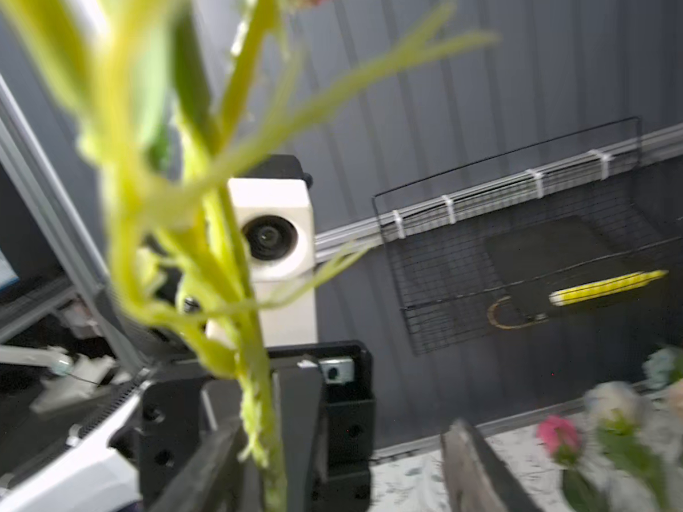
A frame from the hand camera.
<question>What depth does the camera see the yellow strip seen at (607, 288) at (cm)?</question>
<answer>43.3 cm</answer>
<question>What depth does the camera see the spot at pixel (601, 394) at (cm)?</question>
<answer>59.8 cm</answer>
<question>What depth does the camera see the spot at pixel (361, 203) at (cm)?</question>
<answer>55.6 cm</answer>
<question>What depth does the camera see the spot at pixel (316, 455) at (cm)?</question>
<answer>13.8 cm</answer>
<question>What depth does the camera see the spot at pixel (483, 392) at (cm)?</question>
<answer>70.7 cm</answer>
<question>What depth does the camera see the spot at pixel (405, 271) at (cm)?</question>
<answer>58.9 cm</answer>
